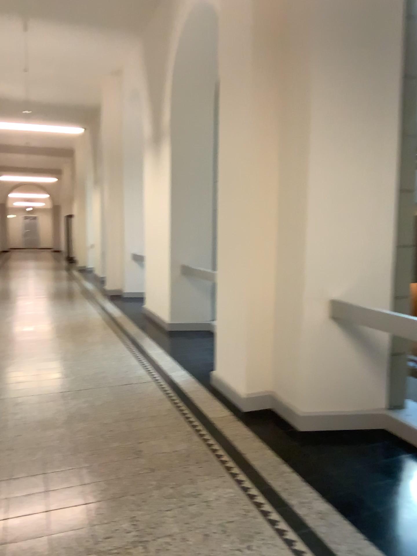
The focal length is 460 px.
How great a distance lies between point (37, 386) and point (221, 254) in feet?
6.69

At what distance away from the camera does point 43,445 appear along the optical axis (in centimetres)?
307

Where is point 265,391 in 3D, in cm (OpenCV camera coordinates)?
(45, 93, 374)

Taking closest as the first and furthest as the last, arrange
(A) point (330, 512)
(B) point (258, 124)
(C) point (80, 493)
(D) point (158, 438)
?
(A) point (330, 512), (C) point (80, 493), (D) point (158, 438), (B) point (258, 124)

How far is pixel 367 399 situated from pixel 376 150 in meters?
1.80

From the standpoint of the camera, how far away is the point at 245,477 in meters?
2.68

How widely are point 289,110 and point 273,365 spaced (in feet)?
6.49

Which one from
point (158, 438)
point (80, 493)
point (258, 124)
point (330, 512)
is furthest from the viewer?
point (258, 124)

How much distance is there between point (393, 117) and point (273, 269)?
1372mm

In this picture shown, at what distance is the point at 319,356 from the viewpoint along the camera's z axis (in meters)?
3.33

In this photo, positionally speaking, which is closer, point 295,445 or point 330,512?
point 330,512

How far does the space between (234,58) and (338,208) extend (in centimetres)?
156

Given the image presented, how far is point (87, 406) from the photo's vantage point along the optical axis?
373 cm

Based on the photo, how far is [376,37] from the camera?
313 cm

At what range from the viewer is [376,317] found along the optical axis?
2838 millimetres

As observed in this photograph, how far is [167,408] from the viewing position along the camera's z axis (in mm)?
3717

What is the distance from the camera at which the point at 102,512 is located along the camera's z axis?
92.4 inches

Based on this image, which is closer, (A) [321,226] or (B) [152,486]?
(B) [152,486]

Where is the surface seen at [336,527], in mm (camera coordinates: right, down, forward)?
(619, 1222, 2242)

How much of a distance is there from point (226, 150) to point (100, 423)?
2.41 m

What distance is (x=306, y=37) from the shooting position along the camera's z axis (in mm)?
3225

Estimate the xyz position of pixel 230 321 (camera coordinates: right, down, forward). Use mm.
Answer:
(177, 383, 3922)

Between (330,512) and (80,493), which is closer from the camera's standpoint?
(330,512)
